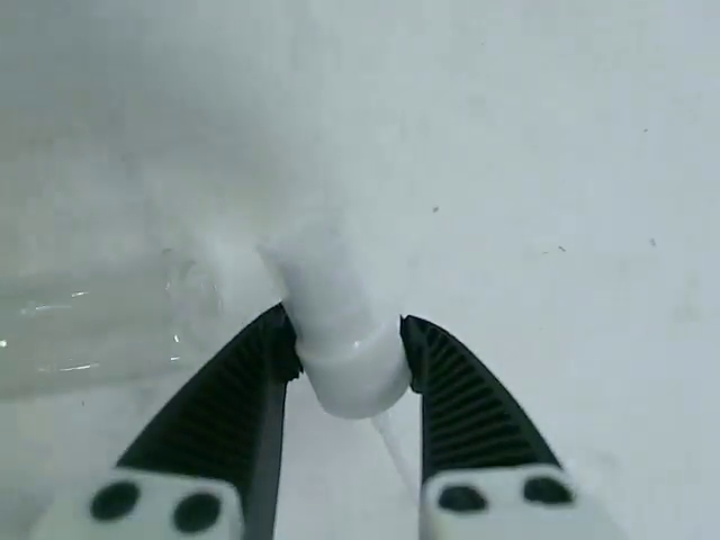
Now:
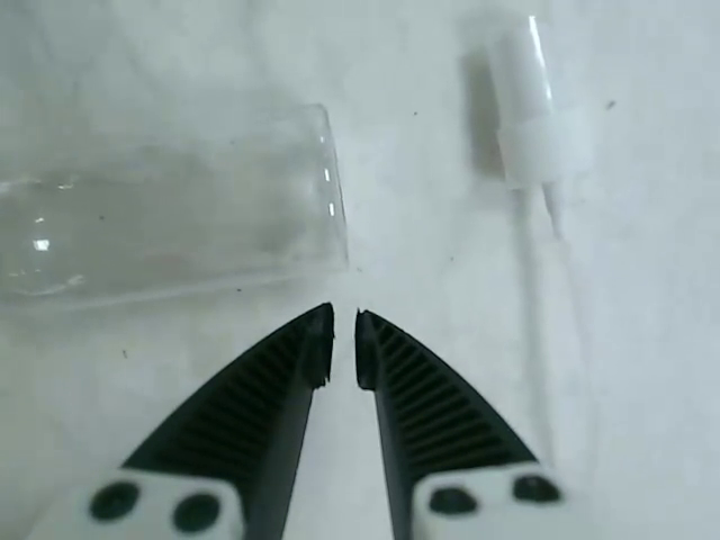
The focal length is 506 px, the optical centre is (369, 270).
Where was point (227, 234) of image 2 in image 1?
[136, 321]
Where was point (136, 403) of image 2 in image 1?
[91, 439]
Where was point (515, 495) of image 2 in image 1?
on the gripper
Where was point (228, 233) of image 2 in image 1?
[136, 320]
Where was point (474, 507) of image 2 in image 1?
on the gripper
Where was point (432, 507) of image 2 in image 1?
on the gripper
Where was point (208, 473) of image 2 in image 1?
on the gripper
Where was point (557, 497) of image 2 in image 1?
on the gripper
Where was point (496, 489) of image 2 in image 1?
on the gripper
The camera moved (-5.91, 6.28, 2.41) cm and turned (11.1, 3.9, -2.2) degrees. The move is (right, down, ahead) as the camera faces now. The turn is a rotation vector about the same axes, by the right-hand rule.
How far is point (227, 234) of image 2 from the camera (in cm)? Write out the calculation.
In image 1: (136, 321)
Lens distortion: small
With the camera's turn undone = (136, 321) rotated by (-11.1, -3.9, 2.2) degrees = (79, 416)
Disparity in y = 416 − 234 = 182 px
Pixels from centre = 416 − 270 = 146 px
Depth = (focal length × move down − pixels from centre × move ahead) ÷ disparity = (506 × 6.28 − 146 × 2.41) ÷ 182 = (3177.68 − 351.86) ÷ 182 = 2825.82 ÷ 182 = 15.5 cm
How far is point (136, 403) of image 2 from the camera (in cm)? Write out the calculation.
In image 1: (91, 439)
Lens distortion: small
With the camera's turn undone = (91, 439) rotated by (-11.1, -3.9, 2.2) degrees = (7, 554)
Disparity in y = 554 − 403 = 151 px
Pixels from centre = 554 − 270 = 284 px
Depth = (focal length × move down − pixels from centre × move ahead) ÷ disparity = (506 × 6.28 − 284 × 2.41) ÷ 151 = (3177.68 − 684.44) ÷ 151 = 2493.24 ÷ 151 = 16.5 cm
